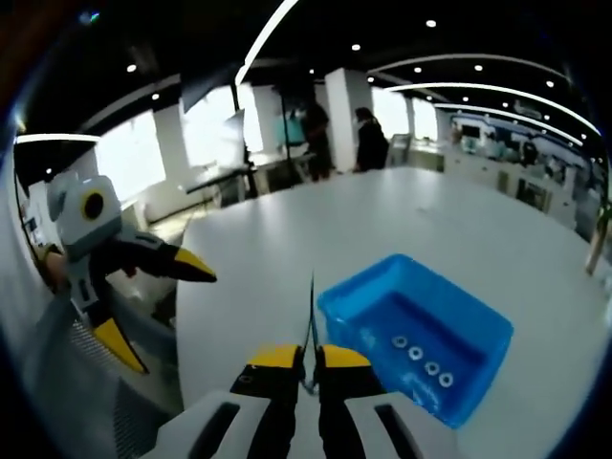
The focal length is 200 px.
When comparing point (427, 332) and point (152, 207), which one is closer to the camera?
point (427, 332)

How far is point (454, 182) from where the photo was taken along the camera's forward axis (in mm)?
715

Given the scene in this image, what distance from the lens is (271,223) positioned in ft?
1.632

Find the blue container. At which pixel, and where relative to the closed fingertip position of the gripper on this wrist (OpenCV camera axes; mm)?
[457, 298], offset (147, -8, 34)

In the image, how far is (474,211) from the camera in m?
0.436

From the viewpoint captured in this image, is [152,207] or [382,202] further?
[152,207]

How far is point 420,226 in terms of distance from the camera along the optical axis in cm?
39.6

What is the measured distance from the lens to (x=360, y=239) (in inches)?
14.90

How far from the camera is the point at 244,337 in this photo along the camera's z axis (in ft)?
0.709

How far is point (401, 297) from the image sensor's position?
0.741 feet

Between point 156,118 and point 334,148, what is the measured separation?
3.760 m

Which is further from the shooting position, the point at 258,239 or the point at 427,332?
the point at 258,239

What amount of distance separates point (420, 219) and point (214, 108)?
4.152 metres

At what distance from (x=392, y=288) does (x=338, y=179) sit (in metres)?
0.684

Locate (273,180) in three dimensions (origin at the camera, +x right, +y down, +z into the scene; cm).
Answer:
(-48.0, -90.6, 270.0)

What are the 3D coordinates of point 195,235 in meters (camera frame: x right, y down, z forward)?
(-0.314, -0.027, 0.504)

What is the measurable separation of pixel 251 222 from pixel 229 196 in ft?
6.096

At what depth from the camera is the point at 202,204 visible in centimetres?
359.4
